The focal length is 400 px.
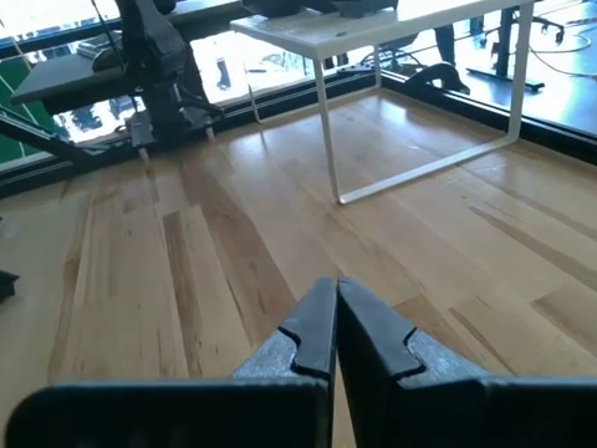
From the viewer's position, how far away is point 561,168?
0.39 meters

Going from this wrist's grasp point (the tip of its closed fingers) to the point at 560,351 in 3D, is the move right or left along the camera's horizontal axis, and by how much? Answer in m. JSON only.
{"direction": "right", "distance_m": 0.142}

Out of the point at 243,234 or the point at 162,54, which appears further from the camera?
the point at 162,54

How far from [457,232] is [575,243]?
0.09 meters

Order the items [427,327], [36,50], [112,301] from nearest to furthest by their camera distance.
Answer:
[427,327], [112,301], [36,50]

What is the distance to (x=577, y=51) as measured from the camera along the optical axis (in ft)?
10.91

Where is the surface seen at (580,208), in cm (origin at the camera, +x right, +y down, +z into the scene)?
(23.9, -1.3, 33.9)

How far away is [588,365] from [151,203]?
449 mm

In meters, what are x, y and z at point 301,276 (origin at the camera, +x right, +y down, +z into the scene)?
(0.003, 0.043, 0.331)

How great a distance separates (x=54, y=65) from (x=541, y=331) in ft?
4.57

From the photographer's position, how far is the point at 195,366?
0.897 ft

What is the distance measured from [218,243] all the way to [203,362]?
0.14m

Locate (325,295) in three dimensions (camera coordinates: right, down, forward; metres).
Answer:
(0.006, 0.016, 0.092)

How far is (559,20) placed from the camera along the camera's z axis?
12.924 ft

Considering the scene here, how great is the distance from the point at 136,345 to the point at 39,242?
25.0 centimetres

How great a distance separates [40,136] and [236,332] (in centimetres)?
48.3

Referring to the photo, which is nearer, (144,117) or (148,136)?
(148,136)

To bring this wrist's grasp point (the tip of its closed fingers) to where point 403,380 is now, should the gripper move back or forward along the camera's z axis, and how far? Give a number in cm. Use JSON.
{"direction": "back", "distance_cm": 5.1}

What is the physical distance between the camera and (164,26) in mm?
582

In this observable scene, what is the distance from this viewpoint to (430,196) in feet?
1.30

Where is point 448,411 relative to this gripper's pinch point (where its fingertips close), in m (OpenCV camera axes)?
(0.005, 0.001, -0.066)

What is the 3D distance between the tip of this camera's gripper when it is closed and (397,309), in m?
0.19

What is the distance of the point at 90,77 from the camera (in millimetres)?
961

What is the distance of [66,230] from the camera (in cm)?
47.4

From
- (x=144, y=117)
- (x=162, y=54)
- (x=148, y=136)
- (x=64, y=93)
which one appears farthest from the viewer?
(x=64, y=93)

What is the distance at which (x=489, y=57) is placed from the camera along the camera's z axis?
3.52 m
